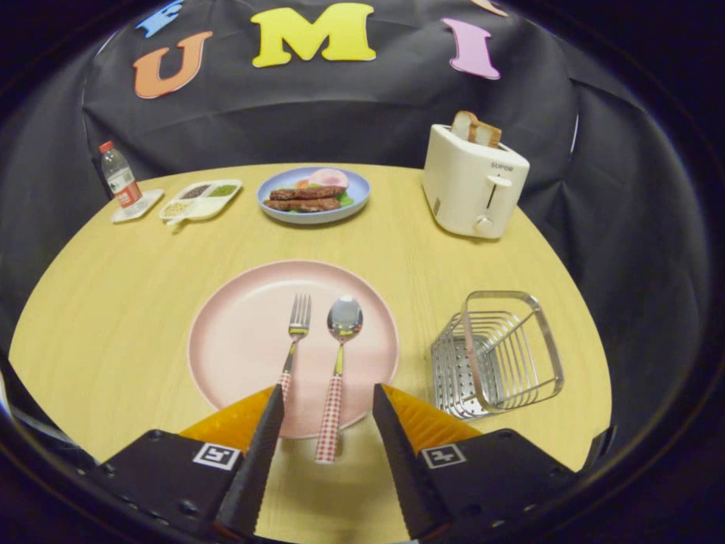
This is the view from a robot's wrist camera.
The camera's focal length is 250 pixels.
Which lies at a shorter distance from the camera: the toaster seen at (474, 182) or the spot at (245, 307)?
the spot at (245, 307)
Does the spot at (310, 412) lie farther from the camera than the spot at (432, 164)?
no
Depth of the spot at (176, 263) from the viewer?
about 12.0 in
camera to the spot at (460, 260) distance pls
about 14.2 in
Determine the distance from the spot at (432, 164) to the toaster seen at (474, 182).
about 5.6 in
What is the depth value of the spot at (395, 353)?
about 8.5 in
Distance from the spot at (310, 412) to the spot at (176, 263)?
about 12.1 in
